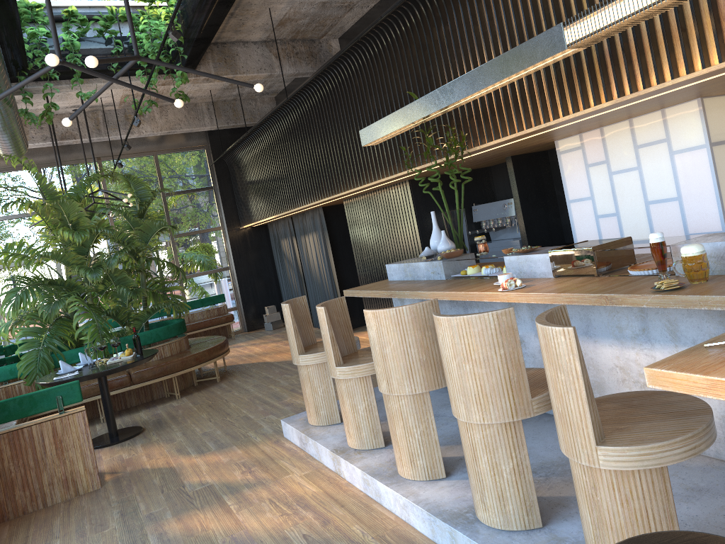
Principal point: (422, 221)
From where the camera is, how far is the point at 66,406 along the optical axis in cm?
683

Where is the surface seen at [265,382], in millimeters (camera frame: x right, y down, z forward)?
(-1860, 1907, 7444)

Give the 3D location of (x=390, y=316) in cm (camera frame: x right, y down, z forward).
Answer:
(-17, 52, 342)

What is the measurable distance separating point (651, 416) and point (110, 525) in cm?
362

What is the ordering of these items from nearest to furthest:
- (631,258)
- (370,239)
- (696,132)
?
(631,258) → (696,132) → (370,239)

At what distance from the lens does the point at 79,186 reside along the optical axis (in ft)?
28.6

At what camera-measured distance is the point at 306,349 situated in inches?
196

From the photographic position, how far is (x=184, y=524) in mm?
3864

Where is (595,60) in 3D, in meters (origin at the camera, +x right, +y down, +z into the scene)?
(1.13, -1.05, 4.11)

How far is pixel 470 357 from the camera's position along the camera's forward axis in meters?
2.73

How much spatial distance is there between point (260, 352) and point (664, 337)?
7614mm

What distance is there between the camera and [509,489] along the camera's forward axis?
8.98 ft

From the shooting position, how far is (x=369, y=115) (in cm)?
688

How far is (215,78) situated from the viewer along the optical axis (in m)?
4.09

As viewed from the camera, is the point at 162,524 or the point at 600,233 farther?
the point at 600,233

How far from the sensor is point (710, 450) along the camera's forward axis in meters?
3.07

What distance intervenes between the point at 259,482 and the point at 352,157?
4104 mm

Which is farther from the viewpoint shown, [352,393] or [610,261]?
[352,393]

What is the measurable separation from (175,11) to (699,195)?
401cm

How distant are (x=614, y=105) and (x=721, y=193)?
4.16 ft

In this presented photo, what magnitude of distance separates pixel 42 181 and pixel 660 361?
8.34 meters

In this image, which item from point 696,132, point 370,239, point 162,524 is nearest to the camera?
point 162,524

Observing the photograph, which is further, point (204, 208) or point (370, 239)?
point (204, 208)
